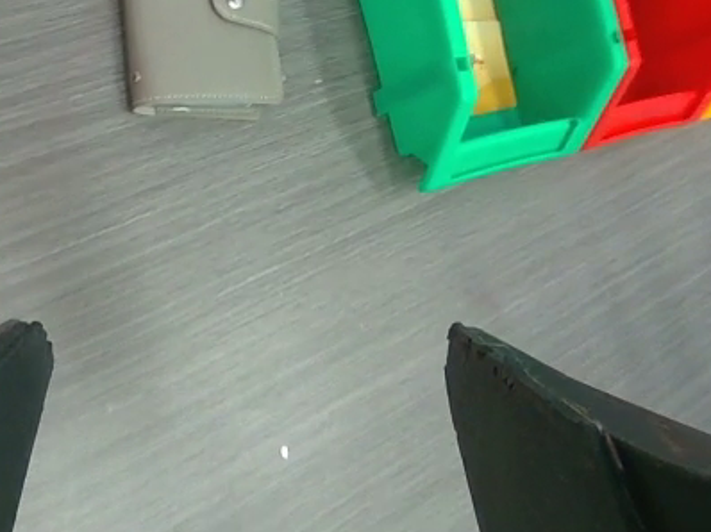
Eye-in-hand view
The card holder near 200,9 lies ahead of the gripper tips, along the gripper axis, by 0.25 m.
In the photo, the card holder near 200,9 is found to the left of the gripper.
